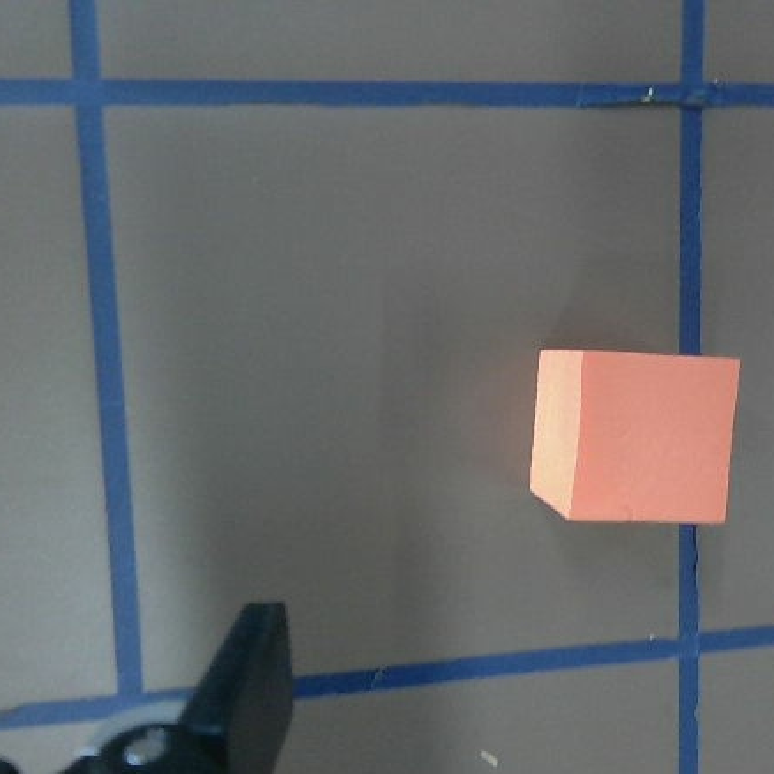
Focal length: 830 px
A grasp on the orange block requires a jaw opening of about 3.1 in.
Relative to the camera, the orange block sits at a depth of 11.7 in.
